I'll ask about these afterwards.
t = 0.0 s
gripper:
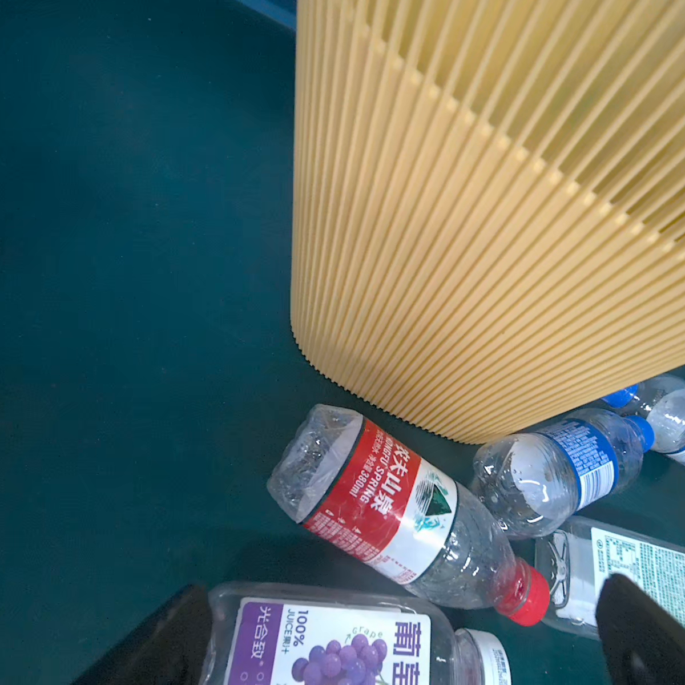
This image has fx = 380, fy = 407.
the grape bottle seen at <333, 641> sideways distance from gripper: 3 centimetres to the left.
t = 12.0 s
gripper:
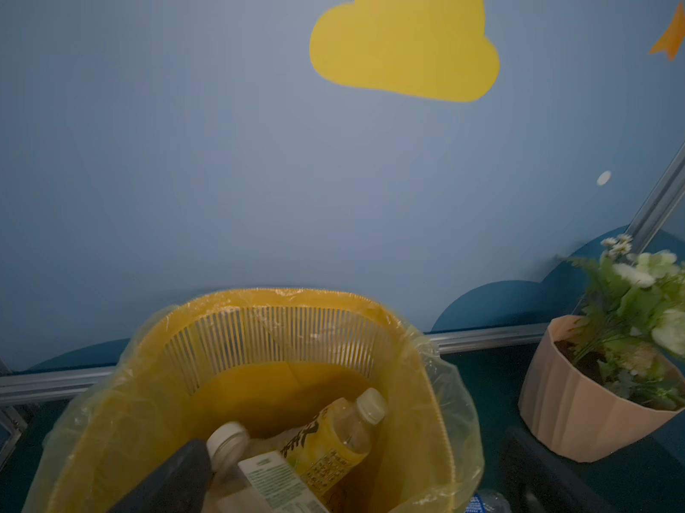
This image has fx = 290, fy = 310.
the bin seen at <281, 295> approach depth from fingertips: 20 centimetres.
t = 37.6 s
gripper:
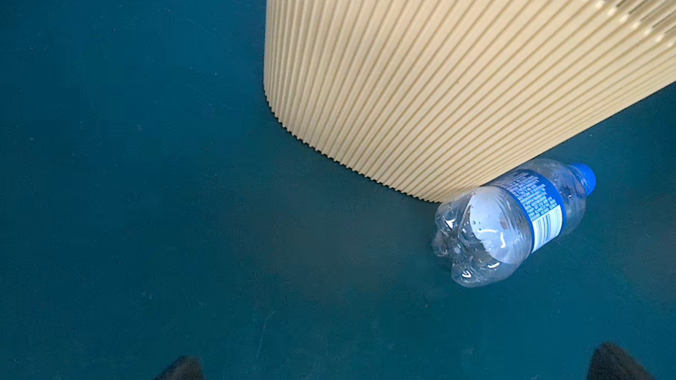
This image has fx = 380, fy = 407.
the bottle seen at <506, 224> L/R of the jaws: Right.
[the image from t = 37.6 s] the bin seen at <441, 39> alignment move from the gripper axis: 2 centimetres to the right / 5 centimetres up.
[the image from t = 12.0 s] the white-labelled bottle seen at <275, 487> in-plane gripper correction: 6 centimetres to the left / 16 centimetres down.
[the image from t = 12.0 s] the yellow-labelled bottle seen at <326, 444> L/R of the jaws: Left.
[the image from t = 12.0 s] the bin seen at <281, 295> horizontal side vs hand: Left.
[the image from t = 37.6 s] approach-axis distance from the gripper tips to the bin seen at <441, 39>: 10 centimetres.
